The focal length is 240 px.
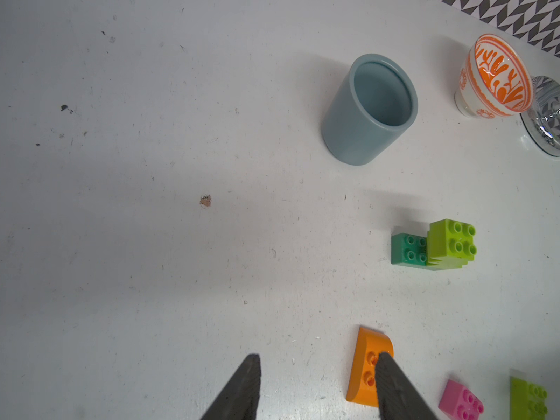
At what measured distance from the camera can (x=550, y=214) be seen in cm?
33.9

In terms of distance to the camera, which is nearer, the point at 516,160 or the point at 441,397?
the point at 441,397

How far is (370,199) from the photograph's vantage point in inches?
10.70

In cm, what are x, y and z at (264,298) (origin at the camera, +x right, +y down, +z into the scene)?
(-1.3, 7.9, 21.9)

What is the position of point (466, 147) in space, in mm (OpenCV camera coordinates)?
(284, -90, 334)

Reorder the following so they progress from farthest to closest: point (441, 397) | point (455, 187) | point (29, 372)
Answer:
point (455, 187)
point (441, 397)
point (29, 372)

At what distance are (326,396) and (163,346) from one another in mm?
150

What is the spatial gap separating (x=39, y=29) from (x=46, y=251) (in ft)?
0.607

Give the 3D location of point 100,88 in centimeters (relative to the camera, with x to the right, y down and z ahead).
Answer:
(-16.0, -10.2, 24.2)

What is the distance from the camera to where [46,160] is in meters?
0.216

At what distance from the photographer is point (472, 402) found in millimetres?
214

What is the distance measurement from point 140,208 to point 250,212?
3.69 inches

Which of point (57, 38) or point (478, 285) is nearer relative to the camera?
point (57, 38)

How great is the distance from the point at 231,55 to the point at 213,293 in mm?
242

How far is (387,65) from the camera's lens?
0.229m

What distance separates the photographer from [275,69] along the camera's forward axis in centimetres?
29.1

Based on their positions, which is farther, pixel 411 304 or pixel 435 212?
pixel 435 212

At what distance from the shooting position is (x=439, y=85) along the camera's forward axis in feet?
1.165

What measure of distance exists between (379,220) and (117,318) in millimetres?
264

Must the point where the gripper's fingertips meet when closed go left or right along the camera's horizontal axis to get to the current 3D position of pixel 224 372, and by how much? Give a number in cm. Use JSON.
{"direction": "left", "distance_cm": 5.8}

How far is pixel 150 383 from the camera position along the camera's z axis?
186 millimetres

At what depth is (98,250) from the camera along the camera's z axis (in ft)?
0.672

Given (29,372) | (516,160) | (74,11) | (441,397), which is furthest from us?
(516,160)

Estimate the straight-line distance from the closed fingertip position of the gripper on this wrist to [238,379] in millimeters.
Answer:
30

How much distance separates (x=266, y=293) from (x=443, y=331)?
8.35 inches

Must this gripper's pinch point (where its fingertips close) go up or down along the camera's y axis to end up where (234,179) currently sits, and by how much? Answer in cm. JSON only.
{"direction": "up", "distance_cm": 8.4}

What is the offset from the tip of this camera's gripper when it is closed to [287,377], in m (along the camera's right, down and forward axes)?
(-0.004, 0.086, 0.114)
